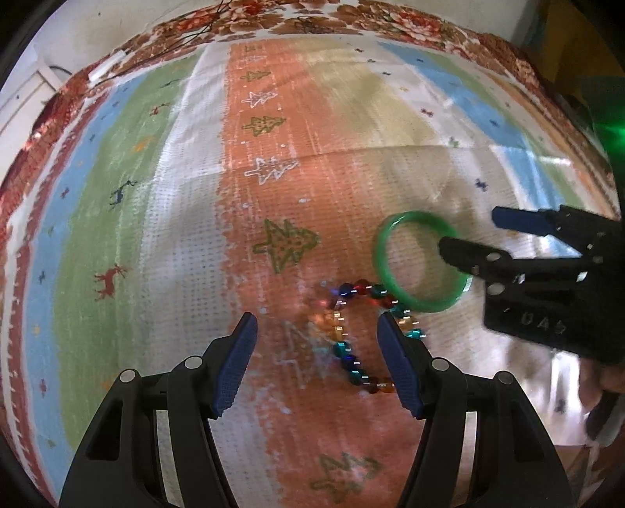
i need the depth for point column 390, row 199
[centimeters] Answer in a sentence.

The depth of point column 390, row 199 is 17.0 centimeters.

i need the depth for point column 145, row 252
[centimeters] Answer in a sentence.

The depth of point column 145, row 252 is 14.0 centimeters.

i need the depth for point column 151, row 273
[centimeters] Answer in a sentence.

The depth of point column 151, row 273 is 13.4 centimeters.

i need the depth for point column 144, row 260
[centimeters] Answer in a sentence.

The depth of point column 144, row 260 is 13.8 centimeters.

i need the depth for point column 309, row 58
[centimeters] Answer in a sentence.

The depth of point column 309, row 58 is 28.2 centimeters.

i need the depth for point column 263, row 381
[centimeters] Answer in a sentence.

The depth of point column 263, row 381 is 11.5 centimeters.

